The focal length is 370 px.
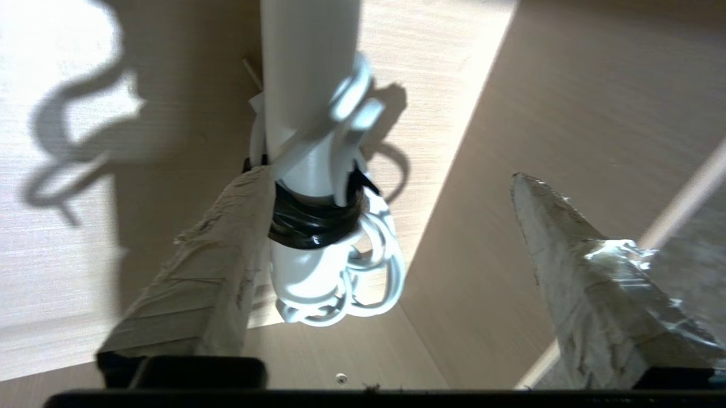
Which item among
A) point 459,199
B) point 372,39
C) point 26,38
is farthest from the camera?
point 459,199

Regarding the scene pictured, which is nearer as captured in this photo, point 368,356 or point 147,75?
point 147,75

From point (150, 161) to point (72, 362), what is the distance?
0.153 m

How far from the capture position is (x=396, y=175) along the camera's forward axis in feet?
0.849

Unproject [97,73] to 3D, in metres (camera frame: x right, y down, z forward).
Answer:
(-0.110, -0.054, 0.152)

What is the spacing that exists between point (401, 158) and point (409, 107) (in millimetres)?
37

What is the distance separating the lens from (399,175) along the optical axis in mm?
260

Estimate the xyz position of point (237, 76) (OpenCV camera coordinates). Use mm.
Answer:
(-61, -63, 180)

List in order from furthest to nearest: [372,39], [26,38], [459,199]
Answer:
[459,199]
[372,39]
[26,38]

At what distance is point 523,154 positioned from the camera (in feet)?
0.729

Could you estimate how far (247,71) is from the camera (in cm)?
18.0

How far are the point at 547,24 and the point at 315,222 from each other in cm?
16.8

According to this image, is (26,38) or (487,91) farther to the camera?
(487,91)

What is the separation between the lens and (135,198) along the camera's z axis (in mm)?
188

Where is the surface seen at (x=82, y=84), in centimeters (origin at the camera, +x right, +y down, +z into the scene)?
(-11.5, -5.0, 15.2)

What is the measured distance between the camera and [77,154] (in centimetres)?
16.6

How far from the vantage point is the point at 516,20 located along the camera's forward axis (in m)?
0.214

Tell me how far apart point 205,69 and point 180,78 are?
12 millimetres

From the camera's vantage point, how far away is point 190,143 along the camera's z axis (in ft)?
0.616

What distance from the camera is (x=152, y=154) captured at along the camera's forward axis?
181 mm

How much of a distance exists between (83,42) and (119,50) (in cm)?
1.2

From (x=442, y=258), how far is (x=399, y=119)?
0.402 feet
